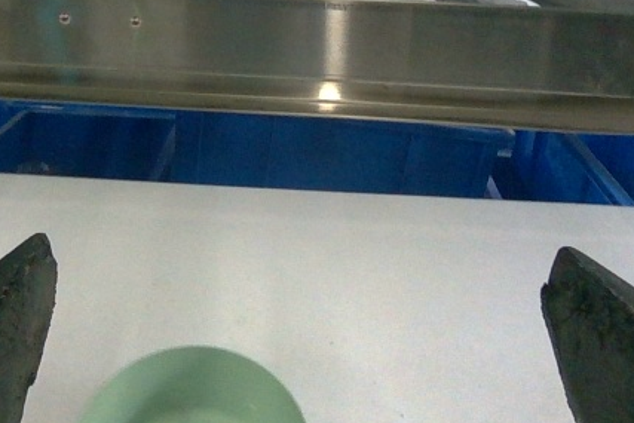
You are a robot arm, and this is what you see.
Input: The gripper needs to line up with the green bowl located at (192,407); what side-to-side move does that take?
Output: Left by 43 millimeters
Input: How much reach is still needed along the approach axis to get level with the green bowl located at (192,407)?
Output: Approximately 138 millimeters
